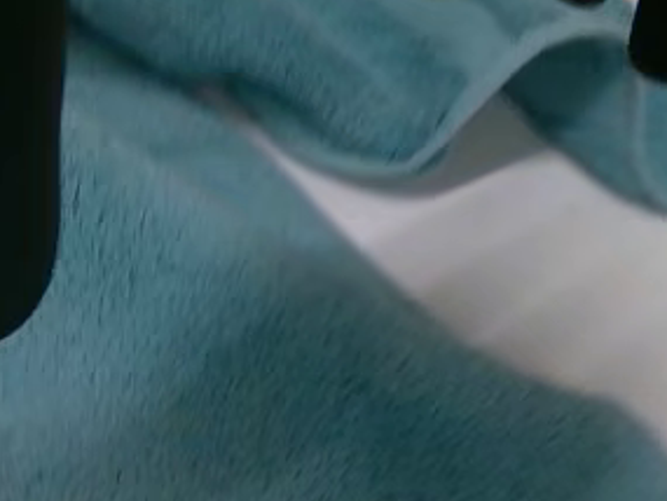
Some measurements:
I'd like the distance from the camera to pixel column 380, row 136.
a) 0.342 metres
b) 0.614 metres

a

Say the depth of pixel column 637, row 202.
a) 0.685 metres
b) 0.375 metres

b

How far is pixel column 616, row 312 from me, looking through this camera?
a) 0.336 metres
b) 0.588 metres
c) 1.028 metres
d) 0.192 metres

a

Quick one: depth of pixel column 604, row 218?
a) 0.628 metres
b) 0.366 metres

b

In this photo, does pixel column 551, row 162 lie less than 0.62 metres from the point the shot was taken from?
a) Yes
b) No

a

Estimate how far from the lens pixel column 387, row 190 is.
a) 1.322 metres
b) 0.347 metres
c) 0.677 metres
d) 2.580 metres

b

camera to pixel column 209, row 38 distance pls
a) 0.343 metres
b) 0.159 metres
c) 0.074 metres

a

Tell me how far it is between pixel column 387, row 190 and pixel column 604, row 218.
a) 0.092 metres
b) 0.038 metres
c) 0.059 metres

a

